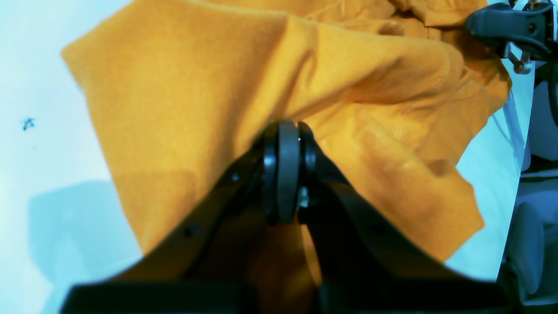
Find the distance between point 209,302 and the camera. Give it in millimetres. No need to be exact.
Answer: 38 millimetres.
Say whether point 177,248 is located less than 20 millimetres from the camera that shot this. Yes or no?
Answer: No.
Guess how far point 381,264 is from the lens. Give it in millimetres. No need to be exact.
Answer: 53 millimetres.
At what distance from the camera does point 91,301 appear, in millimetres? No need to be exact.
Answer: 38 millimetres.
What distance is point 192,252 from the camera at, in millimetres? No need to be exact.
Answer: 56 millimetres.
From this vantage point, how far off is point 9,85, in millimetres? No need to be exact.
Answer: 95 millimetres.
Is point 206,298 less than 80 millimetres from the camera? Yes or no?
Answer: Yes.
